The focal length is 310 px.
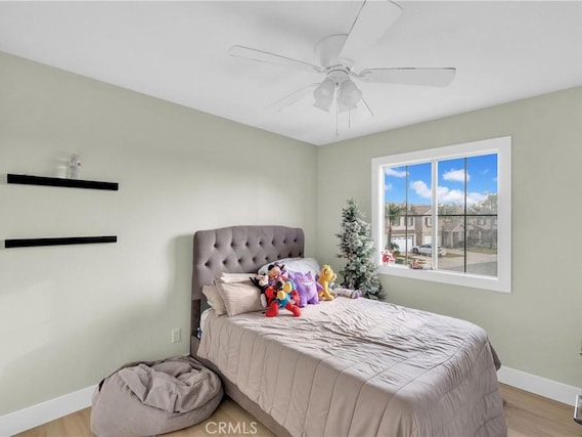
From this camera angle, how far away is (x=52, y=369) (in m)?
2.29

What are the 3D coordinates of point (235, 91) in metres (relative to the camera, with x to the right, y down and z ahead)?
(-0.47, -1.08, 2.66)

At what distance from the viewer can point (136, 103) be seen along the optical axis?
2719mm

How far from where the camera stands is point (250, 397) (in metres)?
2.15

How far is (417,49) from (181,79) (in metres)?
1.73

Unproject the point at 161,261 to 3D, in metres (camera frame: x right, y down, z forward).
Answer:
(-1.18, 0.39, 2.85)

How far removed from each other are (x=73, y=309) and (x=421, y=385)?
245 cm

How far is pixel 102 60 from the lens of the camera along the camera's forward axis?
2.20m

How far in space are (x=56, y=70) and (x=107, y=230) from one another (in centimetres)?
124

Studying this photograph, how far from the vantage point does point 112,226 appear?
2573mm

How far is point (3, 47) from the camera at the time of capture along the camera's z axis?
2.06 metres

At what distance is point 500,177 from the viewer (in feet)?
9.36

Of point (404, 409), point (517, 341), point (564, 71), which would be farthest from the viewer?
point (517, 341)

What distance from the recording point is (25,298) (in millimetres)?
2187

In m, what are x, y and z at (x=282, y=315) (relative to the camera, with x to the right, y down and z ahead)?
(-0.07, 0.83, 2.66)

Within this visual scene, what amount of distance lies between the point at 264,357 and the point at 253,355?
0.13 meters

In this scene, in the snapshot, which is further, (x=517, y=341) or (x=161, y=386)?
(x=517, y=341)

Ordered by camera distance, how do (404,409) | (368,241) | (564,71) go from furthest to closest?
(368,241) → (564,71) → (404,409)

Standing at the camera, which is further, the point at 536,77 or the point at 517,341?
the point at 517,341

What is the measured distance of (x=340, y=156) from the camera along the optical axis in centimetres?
420

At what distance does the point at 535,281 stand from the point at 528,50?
6.13 feet

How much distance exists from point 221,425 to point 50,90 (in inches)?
107
